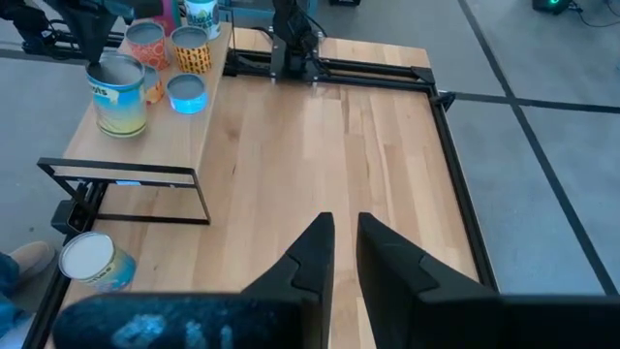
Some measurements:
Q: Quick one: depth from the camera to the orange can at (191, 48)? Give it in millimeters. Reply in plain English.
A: The estimated depth of the orange can at (191, 48) from the camera is 535 millimeters.
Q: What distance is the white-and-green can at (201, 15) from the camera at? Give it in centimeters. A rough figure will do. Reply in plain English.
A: The distance between the lens and the white-and-green can at (201, 15) is 59 centimeters.
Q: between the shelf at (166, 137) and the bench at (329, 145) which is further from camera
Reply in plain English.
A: Of the shelf at (166, 137) and the bench at (329, 145), the one sitting further away is the bench.
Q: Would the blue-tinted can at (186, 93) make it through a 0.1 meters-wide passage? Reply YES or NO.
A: YES
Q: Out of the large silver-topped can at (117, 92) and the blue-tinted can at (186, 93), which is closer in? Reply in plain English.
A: The large silver-topped can at (117, 92) and the blue-tinted can at (186, 93) differ in depth, and the closer of them is the large silver-topped can.
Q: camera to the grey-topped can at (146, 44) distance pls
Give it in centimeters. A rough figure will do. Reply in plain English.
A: The camera is separated from the grey-topped can at (146, 44) by 52 centimeters.
